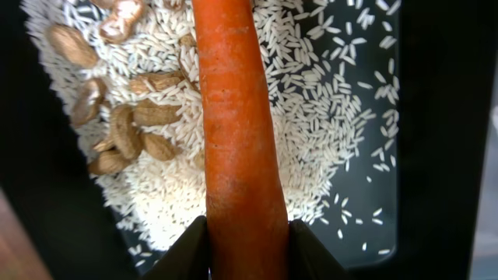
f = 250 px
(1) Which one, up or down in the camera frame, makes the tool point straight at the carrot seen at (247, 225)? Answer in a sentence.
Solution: For pointing at the carrot seen at (247, 225), the required shift in the wrist image is up.
